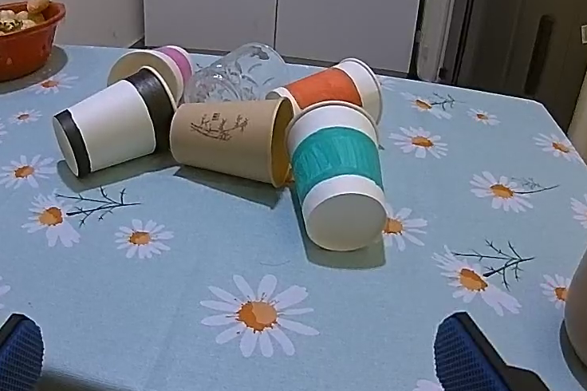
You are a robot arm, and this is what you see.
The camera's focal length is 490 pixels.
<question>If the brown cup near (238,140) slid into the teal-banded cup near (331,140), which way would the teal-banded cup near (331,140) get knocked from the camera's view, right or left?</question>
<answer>Right.</answer>
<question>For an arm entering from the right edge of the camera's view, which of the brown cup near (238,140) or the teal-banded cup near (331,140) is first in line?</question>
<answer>The teal-banded cup.</answer>
